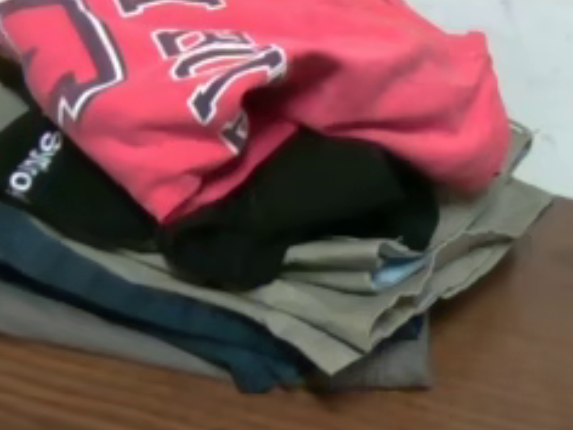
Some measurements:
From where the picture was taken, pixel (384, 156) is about 15 inches away.
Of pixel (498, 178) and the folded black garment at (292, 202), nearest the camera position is the folded black garment at (292, 202).
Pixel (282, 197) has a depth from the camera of 14 inches.
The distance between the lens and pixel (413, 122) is 15 inches.
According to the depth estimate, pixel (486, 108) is 15 inches from the camera.
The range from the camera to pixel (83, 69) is 13 inches.
